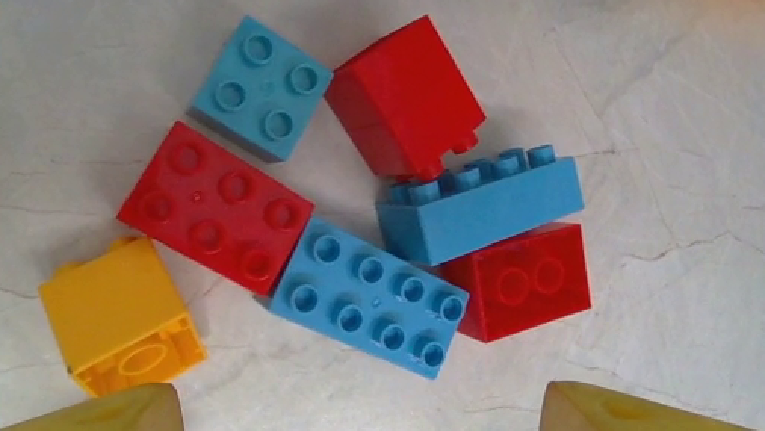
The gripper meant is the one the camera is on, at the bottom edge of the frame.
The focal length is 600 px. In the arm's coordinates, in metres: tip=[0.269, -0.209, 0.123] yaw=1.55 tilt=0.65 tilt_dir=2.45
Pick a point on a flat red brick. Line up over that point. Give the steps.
Flat red brick: at (216, 207)
Spot straight below the gripper: (216, 314)
Offset right in the picture ~ -0.005 m
Offset up in the picture ~ 0.033 m
Picture right, in the arm's axes = (cos(yaw), sin(yaw)) = (cos(1.55), sin(1.55)) = (0.021, 1.000)
Picture up, in the arm's axes = (-sin(yaw), cos(yaw)) = (-1.000, 0.021)
Move = offset right * picture right + offset up * picture up = -0.005 * (0.021, 1.000) + 0.033 * (-1.000, 0.021) = (-0.033, -0.004) m
Target = tip + move = (0.269, -0.209) + (-0.033, -0.004) = (0.236, -0.213) m
Distance to move = sqrt((-0.033)**2 + (-0.004)**2) = 0.033 m
Lined up before the move (within 0.02 m)? 0.033 >= 0.02, so no
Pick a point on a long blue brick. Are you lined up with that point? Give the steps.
Long blue brick: at (368, 298)
Spot straight below the gripper: (216, 314)
Offset right in the picture ~ 0.043 m
Offset up in the picture ~ 0.005 m
Picture right, in the arm's axes = (cos(yaw), sin(yaw)) = (cos(1.55), sin(1.55)) = (0.021, 1.000)
Picture up, in the arm's axes = (-sin(yaw), cos(yaw)) = (-1.000, 0.021)
Move = offset right * picture right + offset up * picture up = 0.043 * (0.021, 1.000) + 0.005 * (-1.000, 0.021) = (-0.004, 0.043) m
Target = tip + move = (0.269, -0.209) + (-0.004, 0.043) = (0.265, -0.166) m
Distance to move = sqrt((-0.004)**2 + 0.043**2) = 0.043 m
Lined up (within 0.02 m)? 0.043 >= 0.02, so no
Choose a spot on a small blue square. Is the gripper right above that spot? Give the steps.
Small blue square: at (262, 86)
Spot straight below the gripper: (216, 314)
Offset right in the picture ~ 0.008 m
Offset up in the picture ~ 0.068 m
Picture right, in the arm's axes = (cos(yaw), sin(yaw)) = (cos(1.55), sin(1.55)) = (0.021, 1.000)
Picture up, in the arm's axes = (-sin(yaw), cos(yaw)) = (-1.000, 0.021)
Move = offset right * picture right + offset up * picture up = 0.008 * (0.021, 1.000) + 0.068 * (-1.000, 0.021) = (-0.068, 0.009) m
Target = tip + move = (0.269, -0.209) + (-0.068, 0.009) = (0.201, -0.200) m
Distance to move = sqrt((-0.068)**2 + 0.009**2) = 0.069 m
Lined up (within 0.02 m)? 0.069 >= 0.02, so no
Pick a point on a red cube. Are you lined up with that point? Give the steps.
Red cube: at (405, 96)
Spot straight below the gripper: (216, 314)
Offset right in the picture ~ 0.049 m
Offset up in the picture ~ 0.066 m
Picture right, in the arm's axes = (cos(yaw), sin(yaw)) = (cos(1.55), sin(1.55)) = (0.021, 1.000)
Picture up, in the arm's axes = (-sin(yaw), cos(yaw)) = (-1.000, 0.021)
Move = offset right * picture right + offset up * picture up = 0.049 * (0.021, 1.000) + 0.066 * (-1.000, 0.021) = (-0.065, 0.050) m
Target = tip + move = (0.269, -0.209) + (-0.065, 0.050) = (0.204, -0.159) m
Distance to move = sqrt((-0.065)**2 + 0.050**2) = 0.082 m
Lined up (within 0.02 m)? 0.082 >= 0.02, so no
